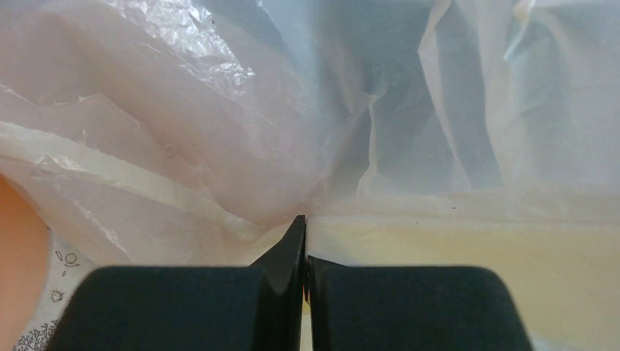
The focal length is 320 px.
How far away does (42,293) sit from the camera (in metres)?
0.194

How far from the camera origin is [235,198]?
0.199m

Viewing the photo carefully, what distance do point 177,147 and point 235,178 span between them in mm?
40

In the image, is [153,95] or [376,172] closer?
[153,95]

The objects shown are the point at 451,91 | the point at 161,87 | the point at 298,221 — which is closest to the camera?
the point at 298,221

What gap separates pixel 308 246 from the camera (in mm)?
105

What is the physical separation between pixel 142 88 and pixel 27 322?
0.519ft

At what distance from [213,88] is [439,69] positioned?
0.439 ft

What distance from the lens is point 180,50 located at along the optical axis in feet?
0.545

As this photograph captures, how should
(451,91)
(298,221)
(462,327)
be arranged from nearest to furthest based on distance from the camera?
(462,327) < (298,221) < (451,91)

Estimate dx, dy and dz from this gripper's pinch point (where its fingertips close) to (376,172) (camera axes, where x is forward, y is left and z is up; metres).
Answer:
(0.056, -0.045, 0.023)

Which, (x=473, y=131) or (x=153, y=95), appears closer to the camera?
(x=153, y=95)

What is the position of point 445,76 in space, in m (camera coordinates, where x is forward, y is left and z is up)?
(0.190, -0.082, 0.062)

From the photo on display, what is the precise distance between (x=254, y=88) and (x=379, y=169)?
9.3 centimetres

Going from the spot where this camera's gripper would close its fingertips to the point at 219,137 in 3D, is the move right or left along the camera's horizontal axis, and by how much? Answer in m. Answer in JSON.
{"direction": "left", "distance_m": 0.051}

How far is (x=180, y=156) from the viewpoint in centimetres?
19.3

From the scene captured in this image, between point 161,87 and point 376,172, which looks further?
point 376,172

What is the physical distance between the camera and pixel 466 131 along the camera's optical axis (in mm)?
196

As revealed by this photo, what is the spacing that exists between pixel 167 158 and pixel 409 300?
0.621 ft

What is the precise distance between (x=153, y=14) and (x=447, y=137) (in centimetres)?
18.0

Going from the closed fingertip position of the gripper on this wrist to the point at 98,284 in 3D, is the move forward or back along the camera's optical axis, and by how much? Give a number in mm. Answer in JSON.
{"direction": "back", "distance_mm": 116}

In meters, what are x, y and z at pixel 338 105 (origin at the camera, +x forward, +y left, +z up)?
(0.193, -0.017, 0.045)

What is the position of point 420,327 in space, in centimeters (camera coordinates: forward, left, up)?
(3.0, -1.1, -1.4)

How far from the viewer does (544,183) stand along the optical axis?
0.641 feet

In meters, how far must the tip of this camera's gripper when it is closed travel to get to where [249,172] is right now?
0.058

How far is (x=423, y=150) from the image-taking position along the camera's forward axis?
0.201 metres

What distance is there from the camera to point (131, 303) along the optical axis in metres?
0.032
